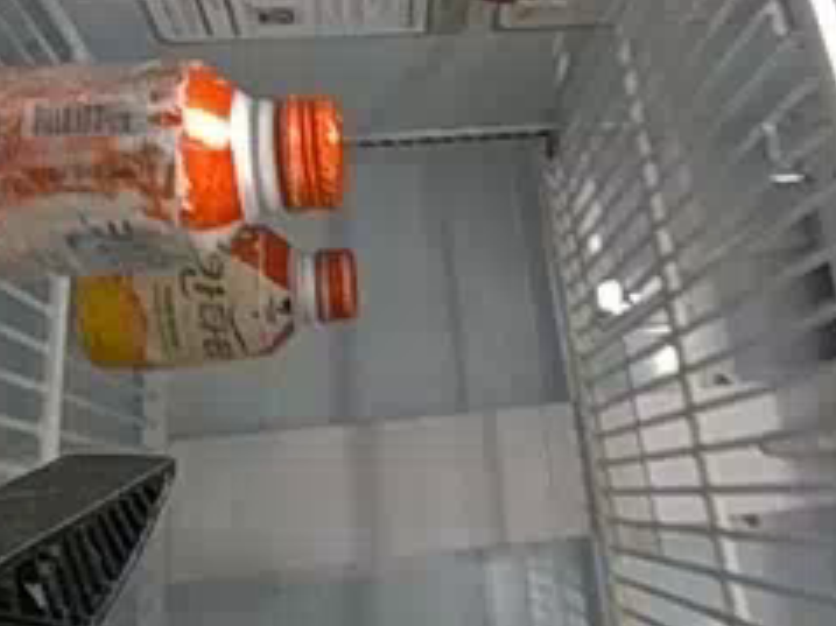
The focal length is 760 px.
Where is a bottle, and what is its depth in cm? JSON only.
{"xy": [68, 169], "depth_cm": 20.7}
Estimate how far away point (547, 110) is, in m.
0.519
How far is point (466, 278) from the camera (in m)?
0.545
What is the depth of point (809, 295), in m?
0.552
